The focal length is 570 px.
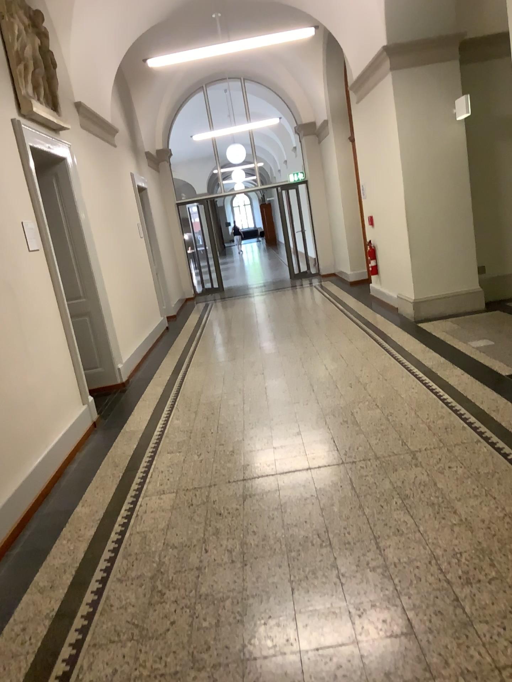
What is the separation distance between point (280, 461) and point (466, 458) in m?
1.09

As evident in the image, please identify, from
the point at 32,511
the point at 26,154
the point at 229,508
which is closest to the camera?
the point at 229,508

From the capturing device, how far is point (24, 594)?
8.40 feet

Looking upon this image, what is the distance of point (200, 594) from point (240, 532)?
45cm

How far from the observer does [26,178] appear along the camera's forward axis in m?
4.18

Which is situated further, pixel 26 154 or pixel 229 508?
pixel 26 154

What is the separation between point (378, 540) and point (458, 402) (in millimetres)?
1758

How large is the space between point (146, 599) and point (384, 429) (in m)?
1.94

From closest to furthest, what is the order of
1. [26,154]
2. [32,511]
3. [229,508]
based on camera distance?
[229,508] → [32,511] → [26,154]

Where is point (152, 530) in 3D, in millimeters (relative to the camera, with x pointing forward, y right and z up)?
(2943, -545, -994)

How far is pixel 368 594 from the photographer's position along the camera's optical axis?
219cm

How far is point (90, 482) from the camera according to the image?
3.62 metres

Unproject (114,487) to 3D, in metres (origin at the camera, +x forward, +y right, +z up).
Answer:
(3.50, -0.88, -0.92)

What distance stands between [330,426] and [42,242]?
2543mm

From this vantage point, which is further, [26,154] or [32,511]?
[26,154]

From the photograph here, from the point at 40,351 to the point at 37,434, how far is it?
62 centimetres

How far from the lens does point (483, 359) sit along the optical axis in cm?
483

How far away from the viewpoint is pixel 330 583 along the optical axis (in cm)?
229

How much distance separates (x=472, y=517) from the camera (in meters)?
2.59

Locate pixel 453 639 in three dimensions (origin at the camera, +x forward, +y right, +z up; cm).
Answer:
(191, 66, -101)

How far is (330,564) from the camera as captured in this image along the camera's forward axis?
7.91ft

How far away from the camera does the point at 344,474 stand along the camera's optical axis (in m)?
3.21
